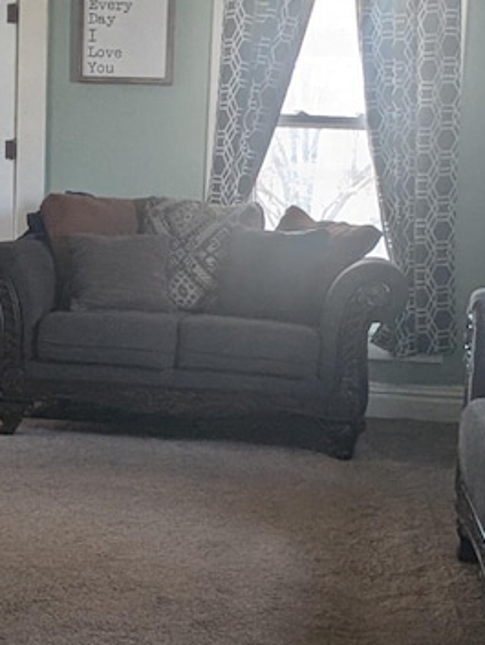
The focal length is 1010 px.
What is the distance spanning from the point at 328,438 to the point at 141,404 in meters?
0.71

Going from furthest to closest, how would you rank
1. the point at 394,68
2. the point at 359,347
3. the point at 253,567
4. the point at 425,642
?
the point at 394,68 > the point at 359,347 > the point at 253,567 > the point at 425,642

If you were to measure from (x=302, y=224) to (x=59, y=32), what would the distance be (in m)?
1.47

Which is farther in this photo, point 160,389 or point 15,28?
point 15,28

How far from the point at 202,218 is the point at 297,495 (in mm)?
1477

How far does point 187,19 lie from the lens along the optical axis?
4585 millimetres

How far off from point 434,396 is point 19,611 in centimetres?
279

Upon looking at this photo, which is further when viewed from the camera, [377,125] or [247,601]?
[377,125]

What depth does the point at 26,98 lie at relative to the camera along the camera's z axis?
15.3ft

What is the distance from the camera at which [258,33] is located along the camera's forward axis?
4.51m

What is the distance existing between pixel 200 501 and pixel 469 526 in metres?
0.94

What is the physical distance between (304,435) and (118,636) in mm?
2086

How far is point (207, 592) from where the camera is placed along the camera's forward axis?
7.62ft

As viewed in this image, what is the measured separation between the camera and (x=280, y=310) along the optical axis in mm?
3985

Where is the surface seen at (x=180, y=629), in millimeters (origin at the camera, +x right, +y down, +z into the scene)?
(-130, 642, 2111)

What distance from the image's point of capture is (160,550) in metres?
2.60

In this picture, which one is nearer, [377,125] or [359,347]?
[359,347]

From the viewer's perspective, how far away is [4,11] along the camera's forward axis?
182 inches

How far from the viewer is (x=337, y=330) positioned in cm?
366

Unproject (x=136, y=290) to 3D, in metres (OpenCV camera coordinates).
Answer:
(-0.42, -0.12, 3.99)

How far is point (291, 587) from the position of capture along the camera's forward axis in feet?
7.84

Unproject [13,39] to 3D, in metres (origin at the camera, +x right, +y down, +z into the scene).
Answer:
(-1.04, -1.28, 4.64)

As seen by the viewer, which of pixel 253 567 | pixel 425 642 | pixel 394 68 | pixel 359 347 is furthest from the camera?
pixel 394 68
